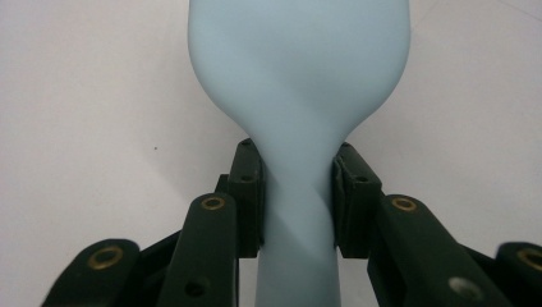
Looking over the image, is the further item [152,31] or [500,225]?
[152,31]

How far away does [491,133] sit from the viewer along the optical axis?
0.509 ft

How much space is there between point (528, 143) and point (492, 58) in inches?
2.22

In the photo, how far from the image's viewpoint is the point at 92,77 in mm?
178

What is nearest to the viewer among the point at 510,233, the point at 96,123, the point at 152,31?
the point at 510,233

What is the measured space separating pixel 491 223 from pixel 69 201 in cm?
22.4

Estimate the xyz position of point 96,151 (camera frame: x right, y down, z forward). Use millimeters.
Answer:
(-102, -1, 162)

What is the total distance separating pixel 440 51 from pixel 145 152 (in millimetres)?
190

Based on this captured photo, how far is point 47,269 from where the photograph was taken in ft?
0.47

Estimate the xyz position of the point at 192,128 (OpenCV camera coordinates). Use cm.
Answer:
(-4.6, -1.5, 16.4)

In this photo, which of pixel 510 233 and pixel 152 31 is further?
pixel 152 31

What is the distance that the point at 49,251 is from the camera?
145 millimetres

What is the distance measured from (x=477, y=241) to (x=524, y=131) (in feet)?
0.23

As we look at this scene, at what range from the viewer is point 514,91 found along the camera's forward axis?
6.40 inches

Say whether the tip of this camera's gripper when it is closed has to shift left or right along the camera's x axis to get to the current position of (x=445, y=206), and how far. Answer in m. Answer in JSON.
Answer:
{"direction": "right", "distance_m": 0.082}

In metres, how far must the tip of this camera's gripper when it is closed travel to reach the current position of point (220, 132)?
0.07

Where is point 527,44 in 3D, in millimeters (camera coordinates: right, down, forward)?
(159, -68, 172)

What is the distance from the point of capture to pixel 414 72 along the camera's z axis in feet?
0.56

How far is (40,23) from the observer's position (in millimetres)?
195

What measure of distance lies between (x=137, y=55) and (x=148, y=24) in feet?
0.08

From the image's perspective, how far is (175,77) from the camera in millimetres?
176

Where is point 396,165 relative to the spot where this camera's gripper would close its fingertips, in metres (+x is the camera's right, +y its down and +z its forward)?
(0.060, 0.000, 0.039)

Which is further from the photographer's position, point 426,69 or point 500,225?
point 426,69

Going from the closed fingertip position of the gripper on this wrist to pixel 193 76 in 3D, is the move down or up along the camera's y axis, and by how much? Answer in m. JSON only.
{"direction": "up", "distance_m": 0.055}

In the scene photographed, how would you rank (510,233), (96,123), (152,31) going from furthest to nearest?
(152,31) > (96,123) > (510,233)

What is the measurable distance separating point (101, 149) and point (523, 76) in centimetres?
25.4

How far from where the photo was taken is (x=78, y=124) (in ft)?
0.55
